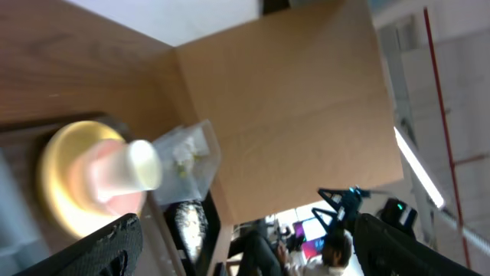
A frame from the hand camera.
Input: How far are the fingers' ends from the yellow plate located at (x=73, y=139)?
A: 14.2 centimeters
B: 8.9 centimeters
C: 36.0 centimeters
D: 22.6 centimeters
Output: C: 36.0 centimeters
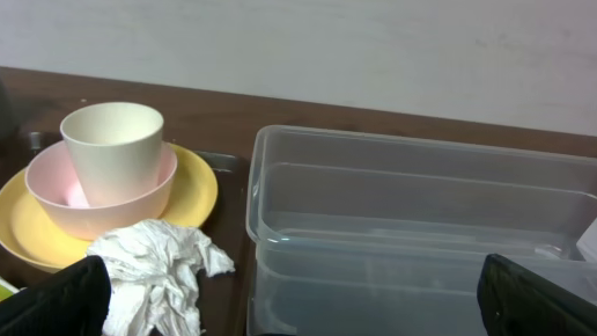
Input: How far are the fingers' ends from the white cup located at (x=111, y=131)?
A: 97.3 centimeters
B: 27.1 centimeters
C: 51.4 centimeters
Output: B: 27.1 centimeters
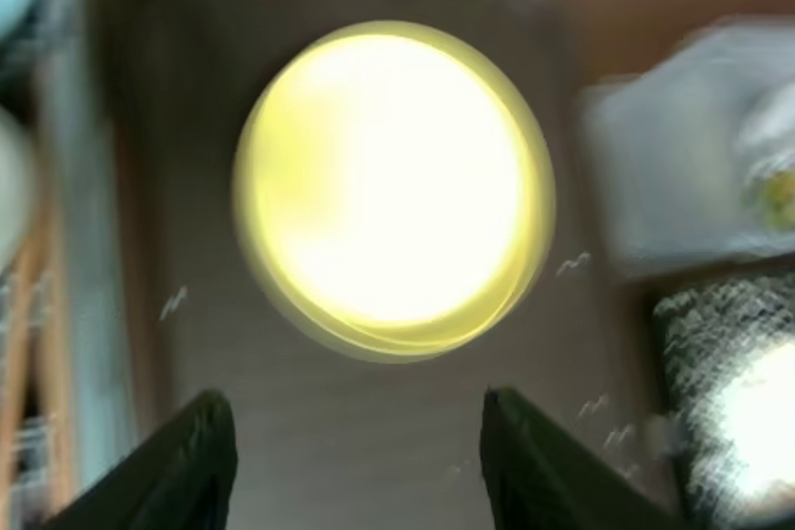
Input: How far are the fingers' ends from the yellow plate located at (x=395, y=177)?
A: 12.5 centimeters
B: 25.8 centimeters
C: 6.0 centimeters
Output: B: 25.8 centimeters
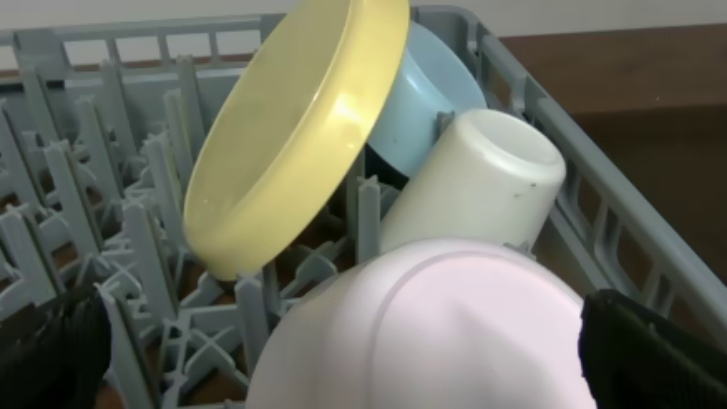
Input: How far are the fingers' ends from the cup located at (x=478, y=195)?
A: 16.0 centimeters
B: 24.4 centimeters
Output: A: 16.0 centimeters
